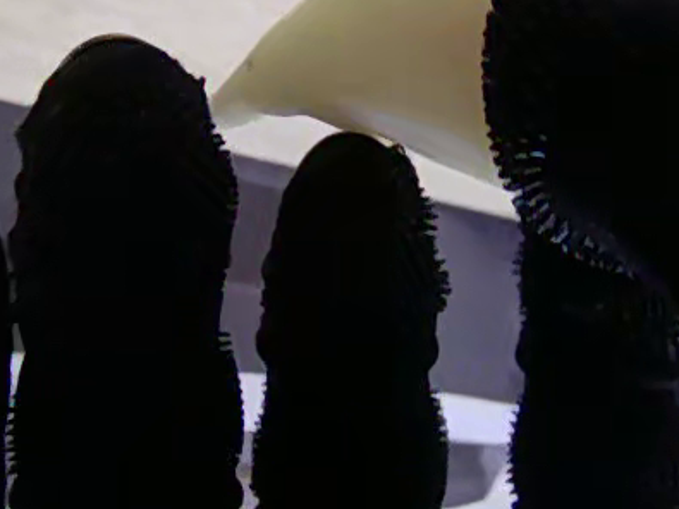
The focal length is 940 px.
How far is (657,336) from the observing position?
0.113 m

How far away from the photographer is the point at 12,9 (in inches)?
11.59

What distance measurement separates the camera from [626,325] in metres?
0.112

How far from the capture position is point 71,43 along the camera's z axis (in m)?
0.321

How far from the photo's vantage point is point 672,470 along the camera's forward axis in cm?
11.1

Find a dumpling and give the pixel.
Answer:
(394, 36)
